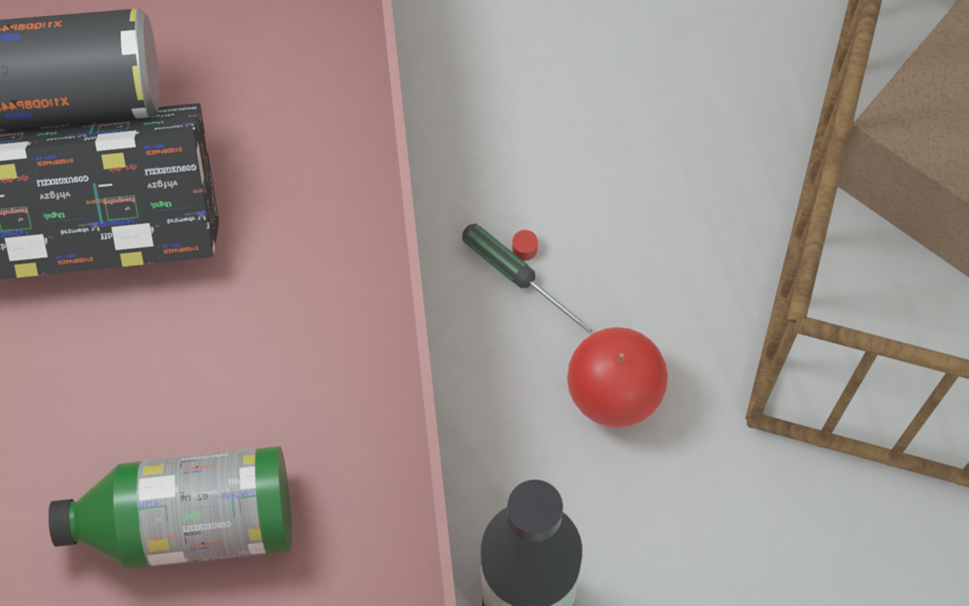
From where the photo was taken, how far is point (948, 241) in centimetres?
117.8

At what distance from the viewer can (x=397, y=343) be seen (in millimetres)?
1176

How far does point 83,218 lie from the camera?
1.138 meters

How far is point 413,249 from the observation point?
1076 mm

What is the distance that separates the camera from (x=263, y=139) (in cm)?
124.0

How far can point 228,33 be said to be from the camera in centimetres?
127.6

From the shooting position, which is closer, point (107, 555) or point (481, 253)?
point (107, 555)

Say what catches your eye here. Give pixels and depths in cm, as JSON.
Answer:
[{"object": "screwdriver", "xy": [509, 265], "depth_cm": 118.4}, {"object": "bottle", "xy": [531, 551], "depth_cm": 92.2}]

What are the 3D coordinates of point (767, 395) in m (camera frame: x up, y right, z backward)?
(-0.060, 0.185, -1.091)

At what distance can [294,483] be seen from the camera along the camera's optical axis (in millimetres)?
1137

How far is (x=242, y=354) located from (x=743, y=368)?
352 millimetres

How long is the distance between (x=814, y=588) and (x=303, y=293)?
1.342ft

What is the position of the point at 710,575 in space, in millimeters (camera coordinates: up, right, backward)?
(-182, 151, -1114)

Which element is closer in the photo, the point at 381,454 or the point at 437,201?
the point at 381,454

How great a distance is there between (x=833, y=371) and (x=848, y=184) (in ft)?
0.467

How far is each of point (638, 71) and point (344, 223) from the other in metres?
0.254

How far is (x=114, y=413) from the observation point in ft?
3.797

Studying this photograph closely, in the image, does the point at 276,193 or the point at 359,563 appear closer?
the point at 359,563
